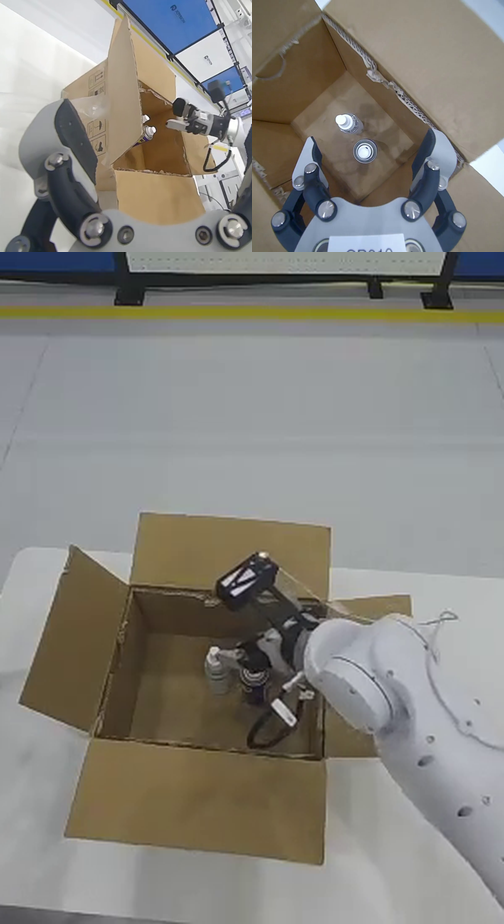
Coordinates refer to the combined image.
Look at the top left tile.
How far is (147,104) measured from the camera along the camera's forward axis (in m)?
0.578

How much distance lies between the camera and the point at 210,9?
7.715 ft

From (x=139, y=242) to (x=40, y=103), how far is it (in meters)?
0.445

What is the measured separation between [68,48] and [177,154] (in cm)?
45.9

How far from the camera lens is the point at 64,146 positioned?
0.091m

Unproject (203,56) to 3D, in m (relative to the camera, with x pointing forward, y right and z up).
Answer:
(3.264, 1.473, 1.347)

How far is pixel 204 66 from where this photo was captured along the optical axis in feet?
11.606

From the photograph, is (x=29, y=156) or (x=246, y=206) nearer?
(x=246, y=206)

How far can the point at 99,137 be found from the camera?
0.341 m

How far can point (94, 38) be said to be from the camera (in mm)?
1738

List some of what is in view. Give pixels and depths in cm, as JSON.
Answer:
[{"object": "box", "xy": [152, 188], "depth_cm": 35.6}]

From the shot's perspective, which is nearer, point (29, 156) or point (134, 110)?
point (29, 156)

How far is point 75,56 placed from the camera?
22.58 inches

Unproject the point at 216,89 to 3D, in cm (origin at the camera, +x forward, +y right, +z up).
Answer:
(37.4, 19.7, 7.9)

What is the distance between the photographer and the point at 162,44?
2.939 metres

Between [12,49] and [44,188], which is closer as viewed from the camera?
[44,188]

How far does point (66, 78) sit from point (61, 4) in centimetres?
140.1

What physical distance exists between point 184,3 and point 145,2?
0.551 m
